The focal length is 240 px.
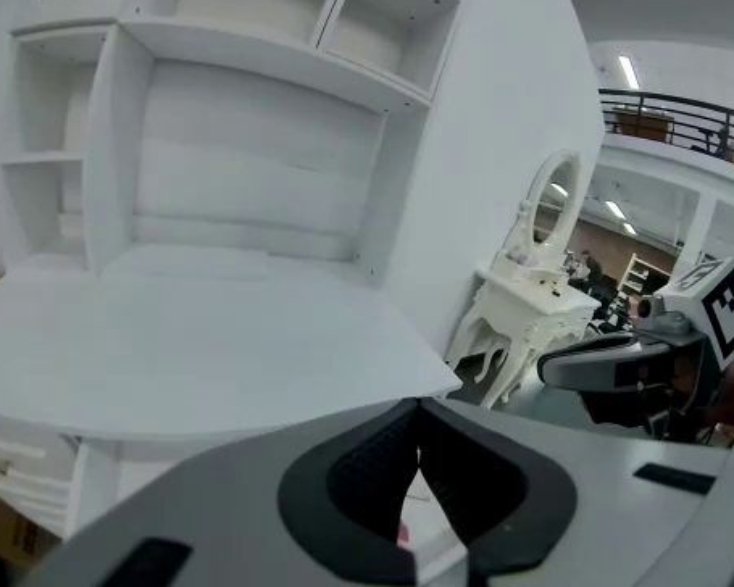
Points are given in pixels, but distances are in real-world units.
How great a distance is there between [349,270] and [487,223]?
29.90 inches

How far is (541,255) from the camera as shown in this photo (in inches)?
52.48

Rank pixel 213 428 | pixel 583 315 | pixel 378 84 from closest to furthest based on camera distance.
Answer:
pixel 213 428
pixel 378 84
pixel 583 315

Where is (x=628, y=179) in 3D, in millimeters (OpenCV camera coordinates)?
(4547, -2026, 2550)

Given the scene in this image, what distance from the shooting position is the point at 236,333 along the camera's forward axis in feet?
1.339

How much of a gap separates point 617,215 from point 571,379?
644.1 centimetres

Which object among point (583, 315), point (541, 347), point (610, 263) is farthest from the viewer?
point (610, 263)

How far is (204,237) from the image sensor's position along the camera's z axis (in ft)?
2.154

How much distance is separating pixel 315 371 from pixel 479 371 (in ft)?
5.242

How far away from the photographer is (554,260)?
147.8 cm

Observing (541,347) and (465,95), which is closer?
(465,95)

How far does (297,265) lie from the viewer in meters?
0.725

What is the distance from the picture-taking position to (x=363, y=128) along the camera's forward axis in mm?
674

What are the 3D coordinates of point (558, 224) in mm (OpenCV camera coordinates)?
(1340, -484, 1351)

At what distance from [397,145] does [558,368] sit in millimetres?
669

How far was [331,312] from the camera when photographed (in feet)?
1.777

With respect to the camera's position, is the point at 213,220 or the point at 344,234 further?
the point at 344,234

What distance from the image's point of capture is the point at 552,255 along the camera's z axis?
4.696 feet

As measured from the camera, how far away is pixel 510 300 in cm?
104.0

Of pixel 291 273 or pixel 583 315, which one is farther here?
pixel 583 315

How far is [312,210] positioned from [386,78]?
0.440 m

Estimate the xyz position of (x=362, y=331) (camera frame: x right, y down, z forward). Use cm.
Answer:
(-1.1, 7.8, 50.4)
